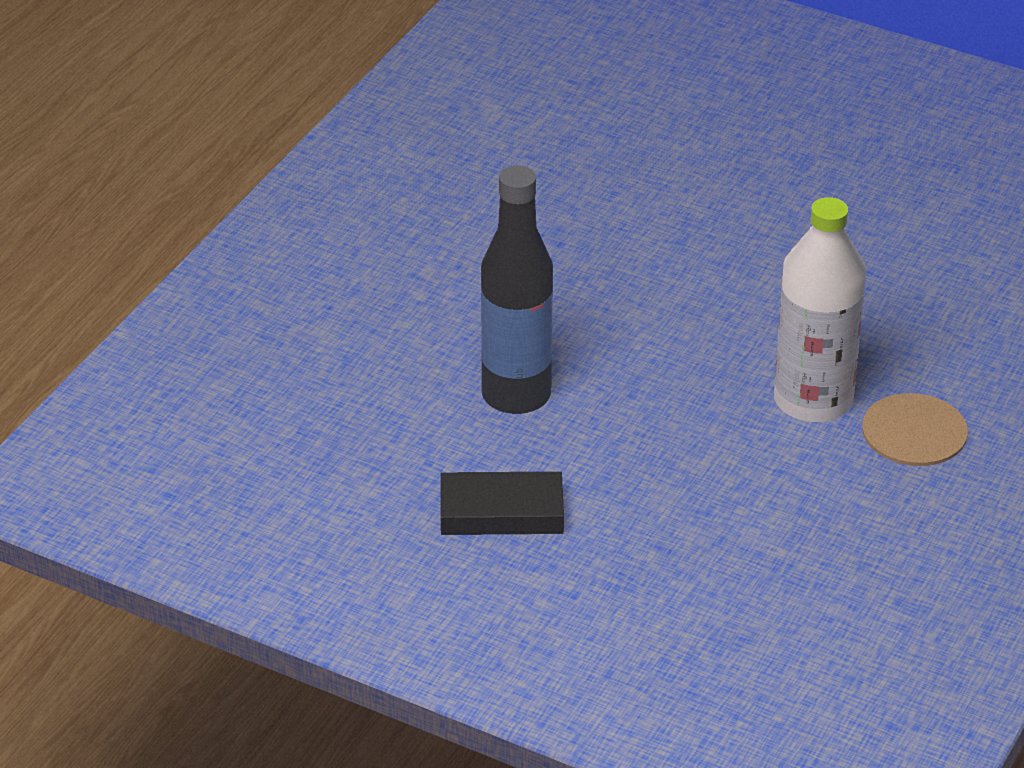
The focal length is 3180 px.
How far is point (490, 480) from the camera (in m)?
2.626
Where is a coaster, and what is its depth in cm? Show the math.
Pixel: (914, 429)
Edge pixels: (862, 429), (967, 429)
Size in the image = 967 - 862 = 105 px
Actual size ≈ 8.9 cm
Depth = focal length × actual size / size in the image = 3180 × 8.9 / 105 = 269.5 cm
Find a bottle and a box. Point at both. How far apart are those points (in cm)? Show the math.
Bottle: pixel (516, 302), depth ≈ 264.1 cm
Box: pixel (501, 503), depth ≈ 260.4 cm
Difference across the image ≈ 16.6 cm
Depth difference = 264.1 - 260.4 = 3.7 cm
Total distance = √(difference across the image² + depth difference²) = √(16.6² + 3.7²) = 17.0 cm
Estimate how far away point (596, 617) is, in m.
2.535
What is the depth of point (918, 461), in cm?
267.1
